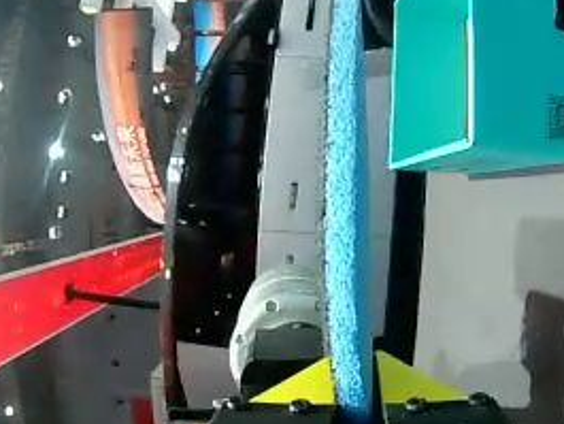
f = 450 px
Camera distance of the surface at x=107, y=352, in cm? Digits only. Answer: 619
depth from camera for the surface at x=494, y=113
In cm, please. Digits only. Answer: 35
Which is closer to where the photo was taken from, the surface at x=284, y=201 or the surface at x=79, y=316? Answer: surface at x=284, y=201
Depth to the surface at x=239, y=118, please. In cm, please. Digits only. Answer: 272
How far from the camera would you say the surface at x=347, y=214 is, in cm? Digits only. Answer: 9
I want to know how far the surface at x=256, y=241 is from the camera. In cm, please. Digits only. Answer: 275
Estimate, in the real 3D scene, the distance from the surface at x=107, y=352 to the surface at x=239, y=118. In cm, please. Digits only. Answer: 498
